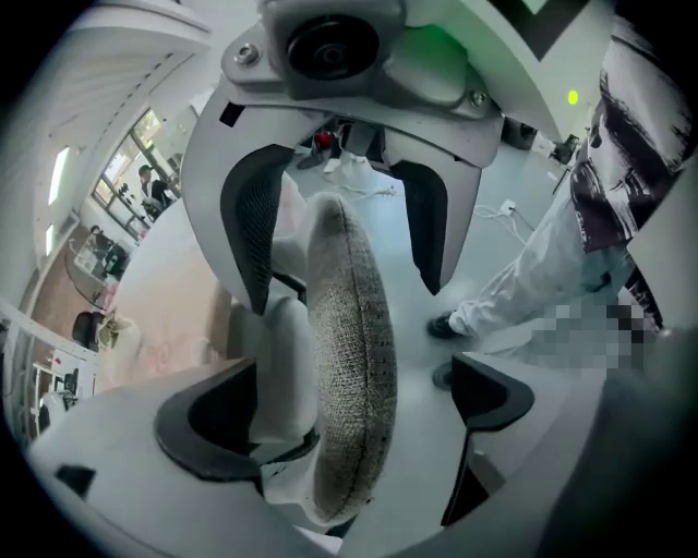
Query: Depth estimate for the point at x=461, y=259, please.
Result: It's 966 millimeters away.
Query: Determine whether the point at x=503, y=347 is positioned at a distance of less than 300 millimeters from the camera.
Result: No.
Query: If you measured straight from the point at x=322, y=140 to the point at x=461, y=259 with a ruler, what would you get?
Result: It comes to 2819 millimeters.
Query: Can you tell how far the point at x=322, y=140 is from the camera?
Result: Approximately 2226 millimeters.
